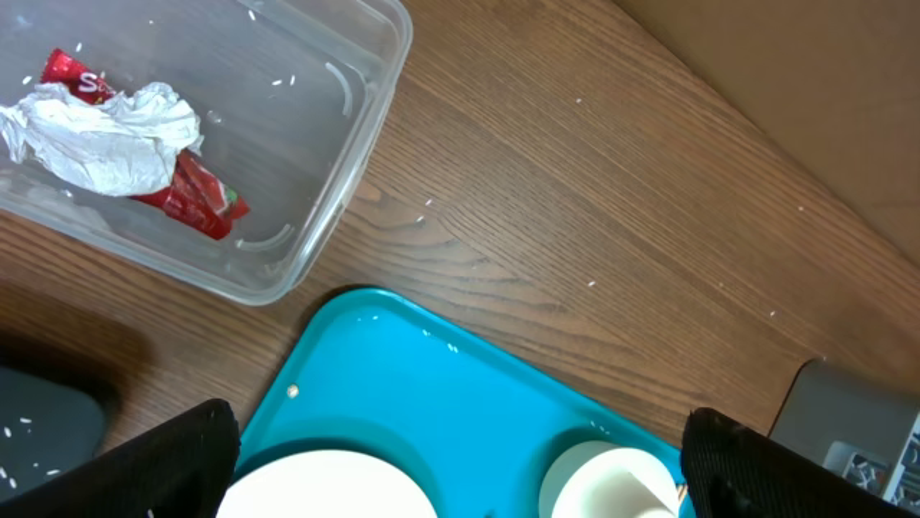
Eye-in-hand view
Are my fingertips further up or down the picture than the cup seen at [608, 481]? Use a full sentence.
In the picture, the fingertips appear further up.
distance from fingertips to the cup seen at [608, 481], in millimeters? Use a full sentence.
The gap between the jaw tips and the cup seen at [608, 481] is about 322 millimeters.
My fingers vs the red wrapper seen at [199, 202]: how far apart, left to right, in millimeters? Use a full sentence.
The lateral move that lines the hand up with the red wrapper seen at [199, 202] is 167 millimeters to the left.
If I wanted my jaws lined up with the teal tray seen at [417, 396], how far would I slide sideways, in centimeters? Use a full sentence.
The horizontal offset in the image from the tool tip to the teal tray seen at [417, 396] is 3.5 centimeters to the left.
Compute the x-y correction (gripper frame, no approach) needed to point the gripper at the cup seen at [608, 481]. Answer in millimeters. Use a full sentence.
Aligning the claw with the cup seen at [608, 481] in the end effector's frame takes 115 millimeters to the right and 242 millimeters down.
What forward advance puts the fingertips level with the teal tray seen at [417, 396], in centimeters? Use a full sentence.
The teal tray seen at [417, 396] lies ahead of the gripper tips, along the gripper axis, by 21.5 centimeters.
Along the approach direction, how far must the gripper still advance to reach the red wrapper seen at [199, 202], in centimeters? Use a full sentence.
The approach depth from the fingertips to the red wrapper seen at [199, 202] is about 21.0 centimeters.
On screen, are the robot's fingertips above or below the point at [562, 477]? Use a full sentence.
The robot's fingertips appear above the point at [562, 477] in the photo.
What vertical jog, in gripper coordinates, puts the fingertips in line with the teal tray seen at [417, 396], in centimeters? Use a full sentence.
The TCP, moving up or down in the tool frame to center on the teal tray seen at [417, 396], needs to go 18.8 centimeters down.
